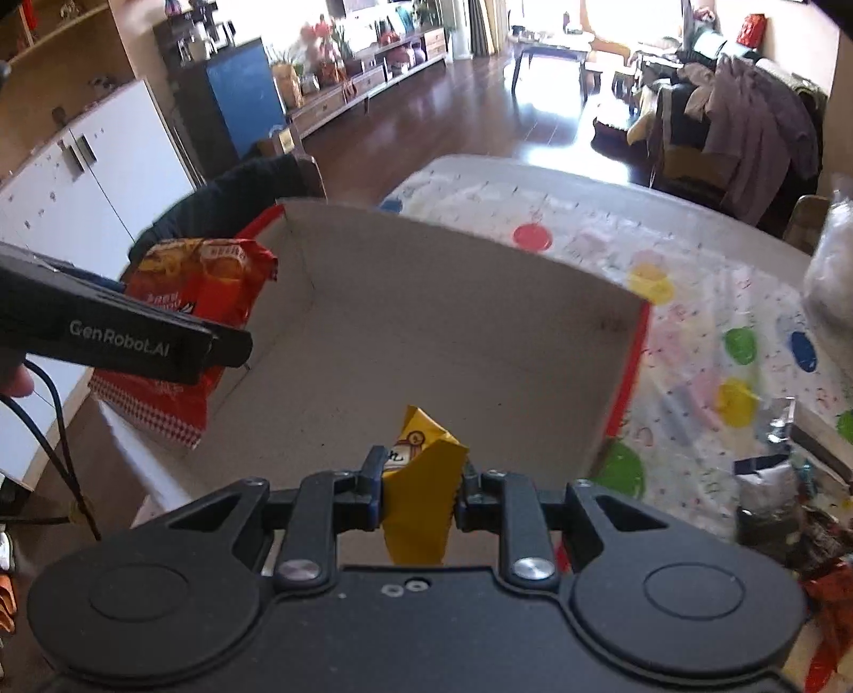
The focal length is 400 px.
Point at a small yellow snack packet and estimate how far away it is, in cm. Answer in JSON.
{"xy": [421, 480], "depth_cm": 10.6}
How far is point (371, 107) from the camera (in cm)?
262.4
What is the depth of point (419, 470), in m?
0.106
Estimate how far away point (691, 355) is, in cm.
27.4
